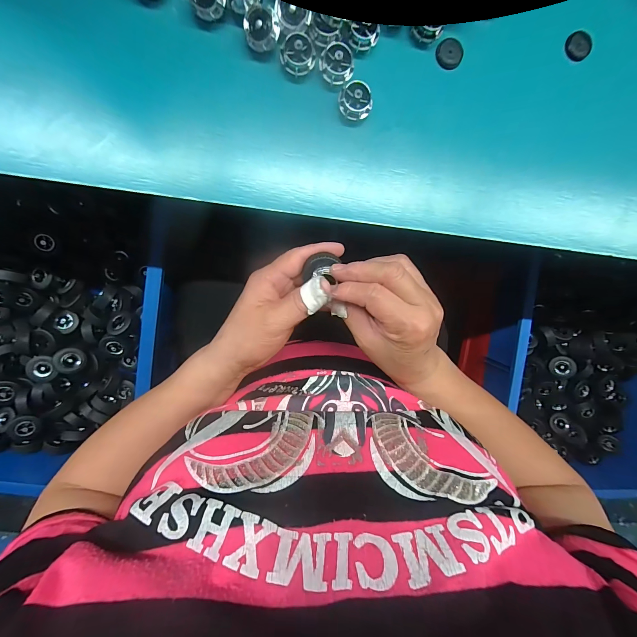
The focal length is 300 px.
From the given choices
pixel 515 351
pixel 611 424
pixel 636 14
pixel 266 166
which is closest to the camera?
pixel 266 166

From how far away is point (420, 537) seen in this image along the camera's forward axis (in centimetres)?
16.0

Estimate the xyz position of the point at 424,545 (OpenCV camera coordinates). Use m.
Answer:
(0.055, 0.119, 0.156)

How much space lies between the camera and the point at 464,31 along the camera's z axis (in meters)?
0.243

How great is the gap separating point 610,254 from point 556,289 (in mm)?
287

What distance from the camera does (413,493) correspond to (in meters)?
0.180

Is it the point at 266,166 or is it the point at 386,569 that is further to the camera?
the point at 266,166

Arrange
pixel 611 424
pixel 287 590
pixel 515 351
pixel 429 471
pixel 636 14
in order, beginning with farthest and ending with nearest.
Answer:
pixel 611 424 > pixel 515 351 > pixel 636 14 > pixel 429 471 > pixel 287 590

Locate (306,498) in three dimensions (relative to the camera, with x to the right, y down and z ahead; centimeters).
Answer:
(-0.7, 10.6, 17.5)

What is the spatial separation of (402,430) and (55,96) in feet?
1.130

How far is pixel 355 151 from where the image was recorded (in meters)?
0.235

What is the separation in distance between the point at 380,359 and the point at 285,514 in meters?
0.136

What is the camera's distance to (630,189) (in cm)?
27.7

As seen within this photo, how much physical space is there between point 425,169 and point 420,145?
0.77 inches

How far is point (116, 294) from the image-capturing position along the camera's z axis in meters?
0.420

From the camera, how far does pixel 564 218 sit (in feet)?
0.869

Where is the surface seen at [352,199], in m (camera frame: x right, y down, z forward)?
(0.027, -0.094, 0.237)

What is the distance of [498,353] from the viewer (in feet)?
1.707

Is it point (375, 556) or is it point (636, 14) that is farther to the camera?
point (636, 14)

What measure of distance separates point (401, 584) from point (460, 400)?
0.586 ft

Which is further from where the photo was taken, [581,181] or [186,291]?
[186,291]

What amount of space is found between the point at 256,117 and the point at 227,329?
0.547 feet

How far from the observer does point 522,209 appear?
0.258 m
